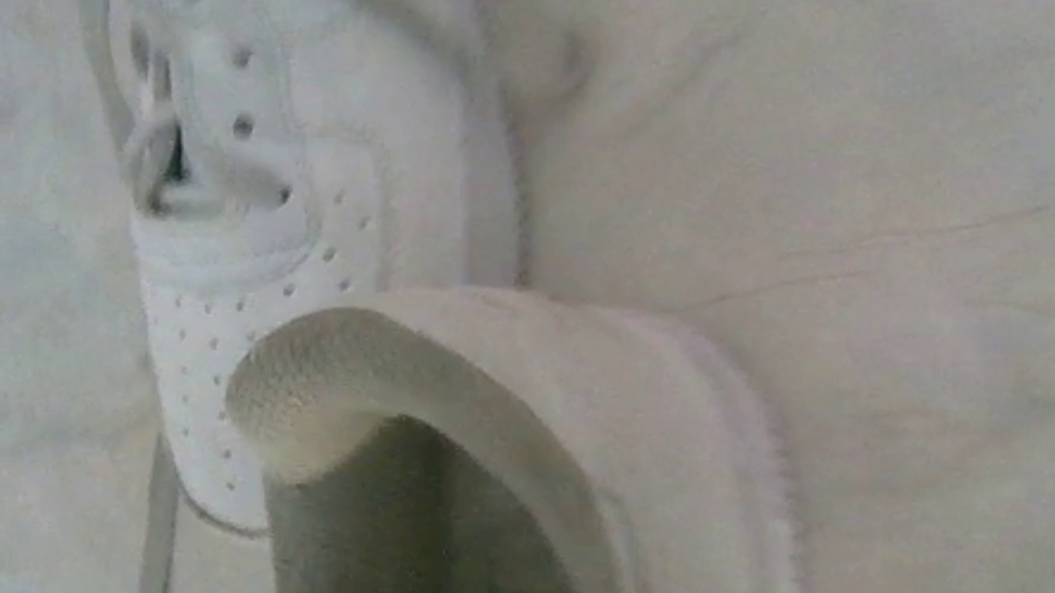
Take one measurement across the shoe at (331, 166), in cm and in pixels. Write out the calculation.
Physical span ≈ 8.7 cm
Opposite edges: (127, 175), (508, 159)
Apparent span = sqrt((508 - 127)^2 + (175 - 159)^2) = 381 px
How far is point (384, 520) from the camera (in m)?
0.164
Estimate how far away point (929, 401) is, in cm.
20.4
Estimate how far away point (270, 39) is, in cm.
18.2
